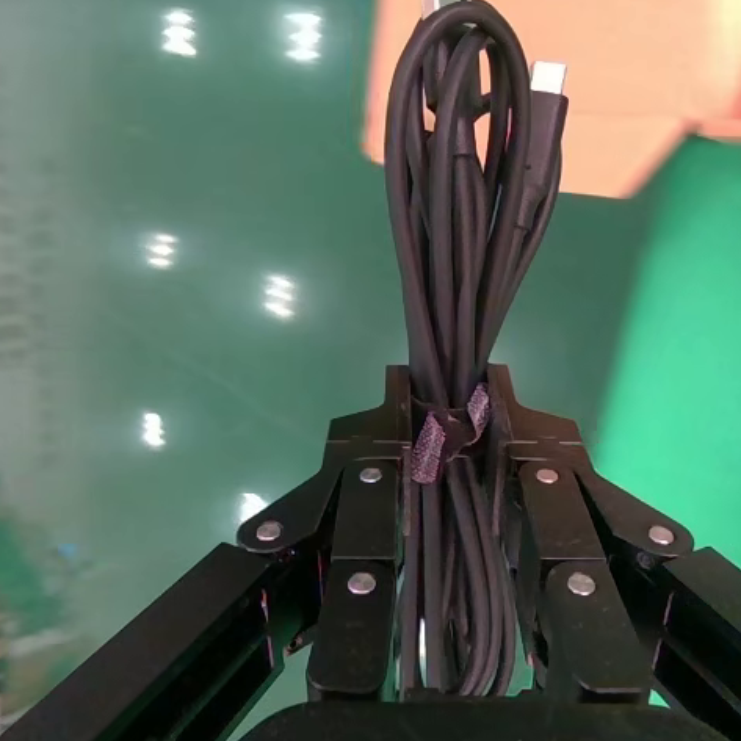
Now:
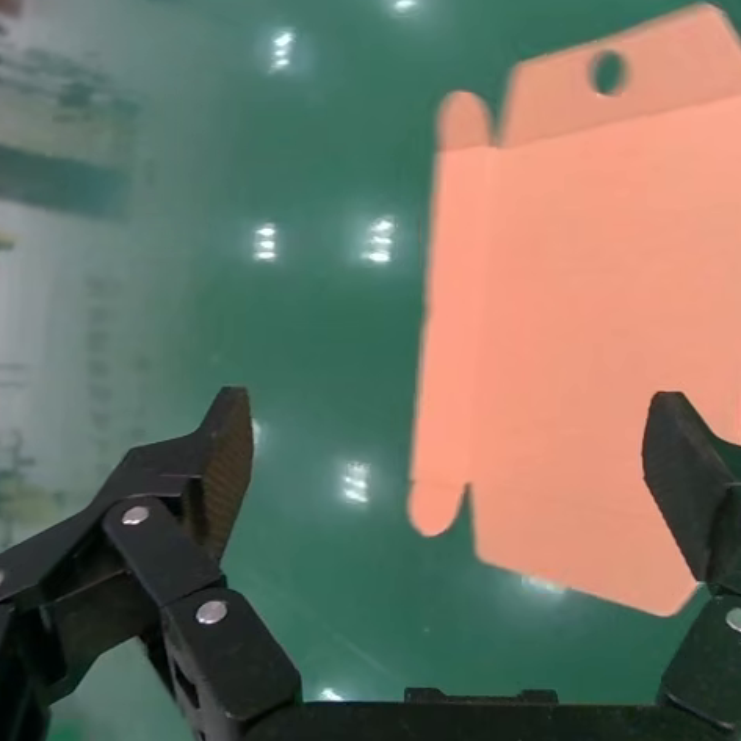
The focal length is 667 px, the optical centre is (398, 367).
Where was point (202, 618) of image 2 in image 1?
on the gripper
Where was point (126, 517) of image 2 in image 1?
on the gripper
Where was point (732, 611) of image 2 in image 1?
on the gripper
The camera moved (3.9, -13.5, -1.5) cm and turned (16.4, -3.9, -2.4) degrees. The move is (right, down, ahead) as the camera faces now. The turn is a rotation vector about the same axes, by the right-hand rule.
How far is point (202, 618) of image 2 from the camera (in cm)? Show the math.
Match in image 1: it moves with the camera, so can't triangulate
Depth ≈ 8.7 cm
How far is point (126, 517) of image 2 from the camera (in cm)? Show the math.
Match in image 1: it moves with the camera, so can't triangulate
Depth ≈ 10.8 cm
